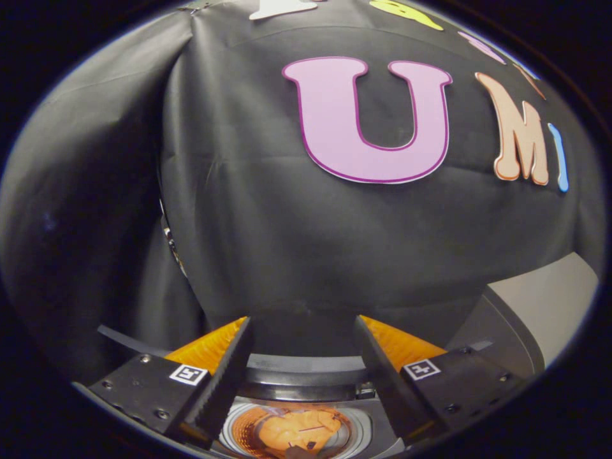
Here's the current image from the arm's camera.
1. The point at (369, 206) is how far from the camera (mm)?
Roughly 366 millimeters.
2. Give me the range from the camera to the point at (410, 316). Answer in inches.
Roughly 17.0 inches.
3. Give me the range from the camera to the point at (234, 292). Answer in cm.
Roughly 41.6 centimeters.
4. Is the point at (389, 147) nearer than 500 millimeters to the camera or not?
Yes.
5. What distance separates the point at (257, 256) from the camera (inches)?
Roughly 16.1 inches.
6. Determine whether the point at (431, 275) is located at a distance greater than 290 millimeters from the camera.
Yes.
